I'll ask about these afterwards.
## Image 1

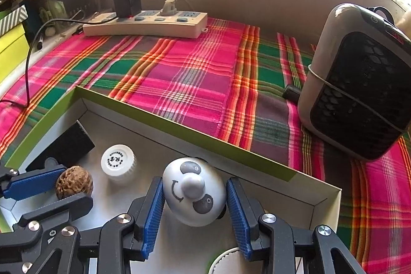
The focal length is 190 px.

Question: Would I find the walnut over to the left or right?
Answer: left

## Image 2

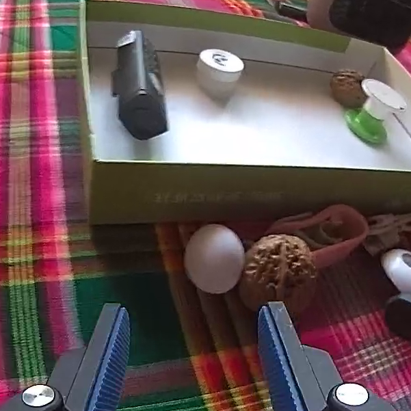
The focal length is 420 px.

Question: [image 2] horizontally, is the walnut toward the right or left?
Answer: right

